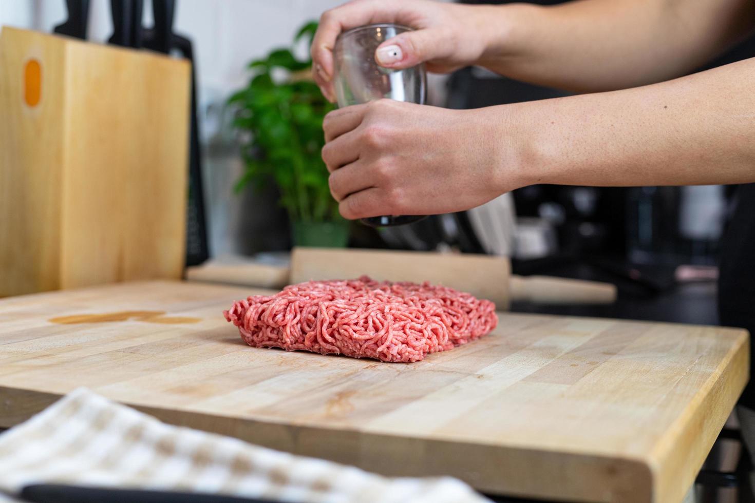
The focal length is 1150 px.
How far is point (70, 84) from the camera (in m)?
1.10
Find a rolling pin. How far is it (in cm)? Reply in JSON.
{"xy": [416, 271], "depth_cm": 113.6}
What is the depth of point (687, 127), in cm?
81.8
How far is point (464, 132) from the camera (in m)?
0.84
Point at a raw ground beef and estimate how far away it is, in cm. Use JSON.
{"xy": [363, 319], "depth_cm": 84.3}
